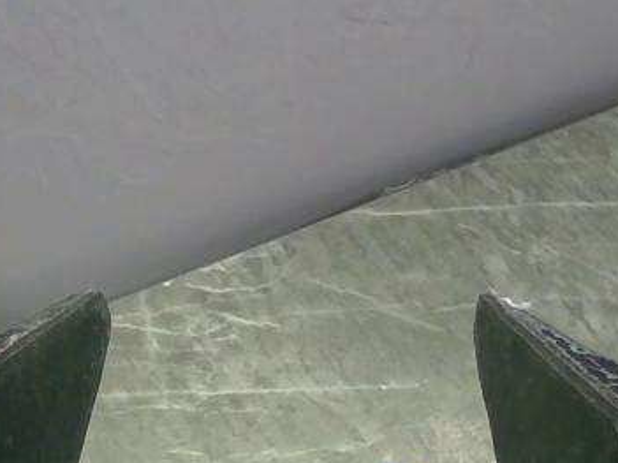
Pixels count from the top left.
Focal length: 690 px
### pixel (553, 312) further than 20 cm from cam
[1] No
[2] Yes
[2]

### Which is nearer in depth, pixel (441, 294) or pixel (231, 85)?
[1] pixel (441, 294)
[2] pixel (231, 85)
[2]

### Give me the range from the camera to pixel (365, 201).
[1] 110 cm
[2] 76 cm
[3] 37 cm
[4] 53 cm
[4]

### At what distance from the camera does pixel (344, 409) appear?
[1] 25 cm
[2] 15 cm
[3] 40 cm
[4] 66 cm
[3]

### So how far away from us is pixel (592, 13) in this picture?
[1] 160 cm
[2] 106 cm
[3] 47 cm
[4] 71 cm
[3]

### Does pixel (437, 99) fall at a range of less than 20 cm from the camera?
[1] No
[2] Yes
[1]

